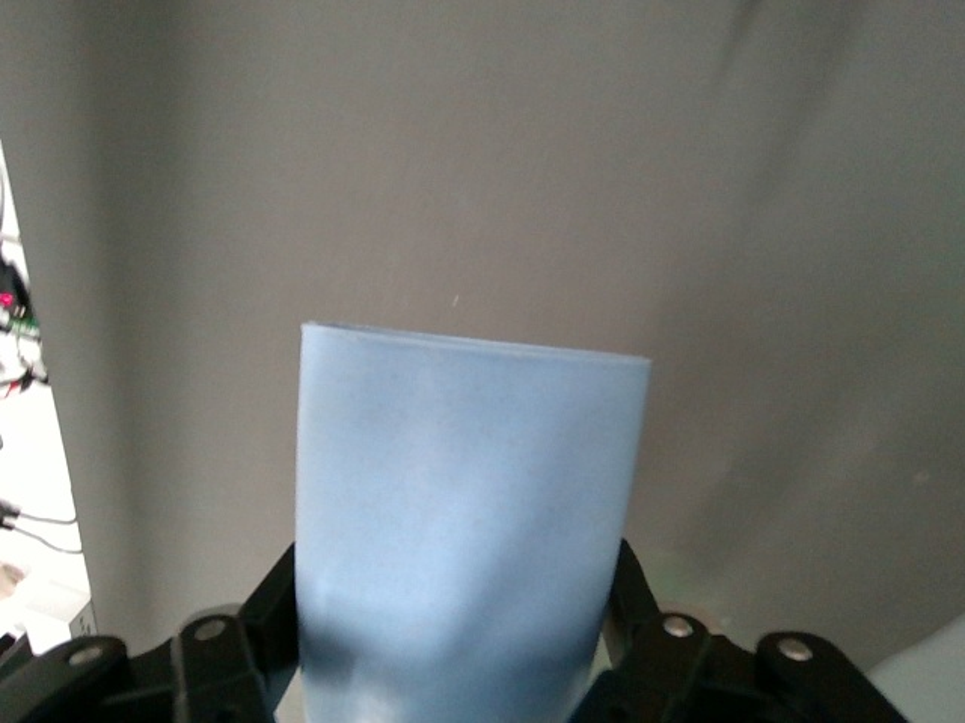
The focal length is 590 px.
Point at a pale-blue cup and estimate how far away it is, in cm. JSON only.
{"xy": [468, 463], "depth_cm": 9.5}
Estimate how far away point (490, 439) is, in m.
0.094
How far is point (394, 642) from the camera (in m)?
0.105
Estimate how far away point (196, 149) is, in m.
0.559
